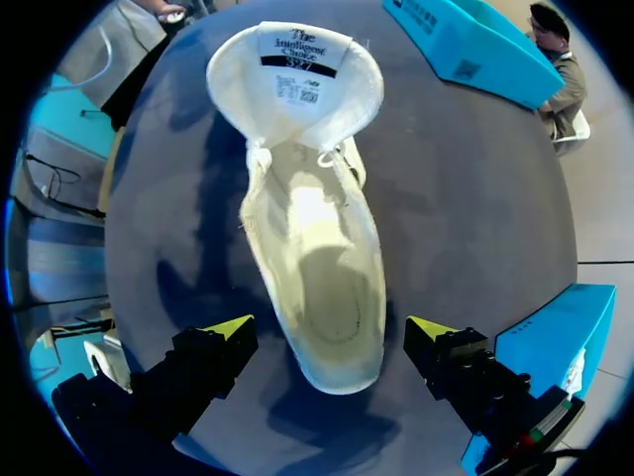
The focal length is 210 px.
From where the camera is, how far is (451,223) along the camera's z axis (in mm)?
216

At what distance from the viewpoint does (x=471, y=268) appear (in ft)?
0.70

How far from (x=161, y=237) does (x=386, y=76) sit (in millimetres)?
396

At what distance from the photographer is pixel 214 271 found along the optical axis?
0.21 meters

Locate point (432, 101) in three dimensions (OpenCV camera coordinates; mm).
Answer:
(148, -208, 226)

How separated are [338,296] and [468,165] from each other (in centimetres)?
23.5

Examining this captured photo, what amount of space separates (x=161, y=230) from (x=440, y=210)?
0.36 meters

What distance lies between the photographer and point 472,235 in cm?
21.5

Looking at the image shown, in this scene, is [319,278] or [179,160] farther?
[179,160]

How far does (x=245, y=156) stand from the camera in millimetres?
222

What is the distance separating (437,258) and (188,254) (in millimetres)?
296

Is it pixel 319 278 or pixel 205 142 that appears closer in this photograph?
pixel 319 278

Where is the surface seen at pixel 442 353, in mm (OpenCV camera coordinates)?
(43, 43, 65)

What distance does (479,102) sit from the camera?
8.95 inches

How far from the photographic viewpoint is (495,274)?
0.21 meters

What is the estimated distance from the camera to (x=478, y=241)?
0.21 m

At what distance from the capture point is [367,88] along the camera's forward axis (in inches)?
2.70

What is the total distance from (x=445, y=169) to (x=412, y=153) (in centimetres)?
4.7

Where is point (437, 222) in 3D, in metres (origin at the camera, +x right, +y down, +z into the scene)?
(0.121, -0.025, 0.216)

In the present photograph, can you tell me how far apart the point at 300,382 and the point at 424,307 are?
16.8 cm
